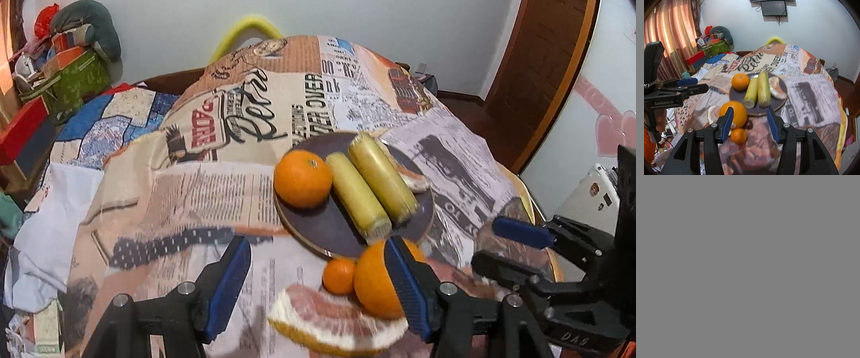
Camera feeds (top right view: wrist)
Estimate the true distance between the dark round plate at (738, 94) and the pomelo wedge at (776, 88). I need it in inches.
Roughly 5.0 inches.
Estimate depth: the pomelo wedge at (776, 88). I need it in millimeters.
Roughly 256 millimeters.
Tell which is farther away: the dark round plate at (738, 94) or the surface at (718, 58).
The surface at (718, 58).
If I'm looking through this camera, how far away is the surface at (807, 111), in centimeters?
Roughly 19.6 centimeters.
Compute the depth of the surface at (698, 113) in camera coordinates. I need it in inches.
Roughly 9.3 inches.
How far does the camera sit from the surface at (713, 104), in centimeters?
Roughly 26.4 centimeters.
